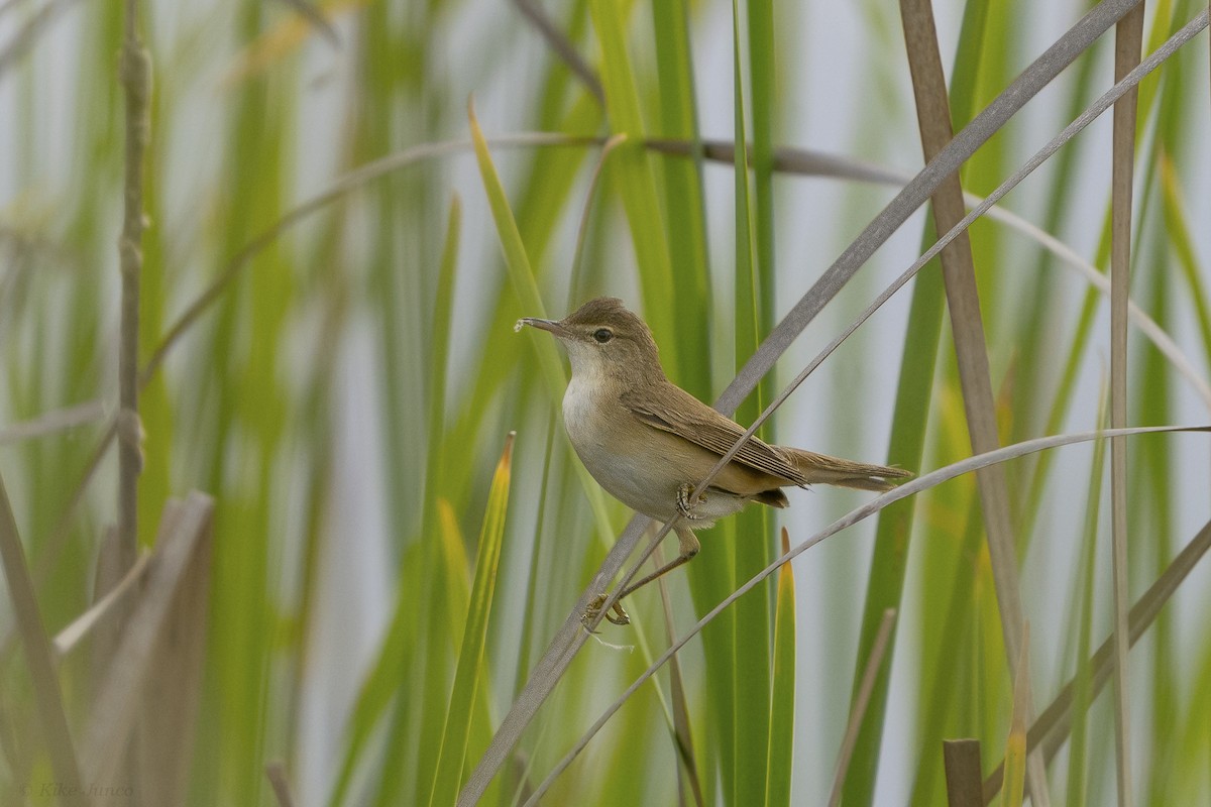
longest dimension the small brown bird 12.2 cm
